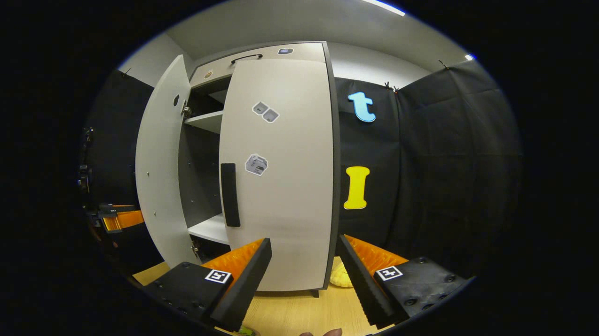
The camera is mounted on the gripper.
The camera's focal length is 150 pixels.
Q1. Estimate the distance from the camera to the spot at pixel (344, 240).
A1. about 12.4 centimeters

Q2. Which one is less deep in the scene, the spot at pixel (258, 236) or the spot at pixel (406, 151)?
A2. the spot at pixel (258, 236)

Q3. how far is it the spot at pixel (344, 240) to the spot at pixel (258, 236)
A3. about 26.1 centimeters

Q4. Based on this photo, what's the distance between the spot at pixel (396, 104) and the spot at pixel (406, 151)?
A4. about 45.8 centimeters

Q5. I want to know how far the spot at pixel (279, 156) is from the spot at pixel (377, 234).
A5. about 105.6 centimeters

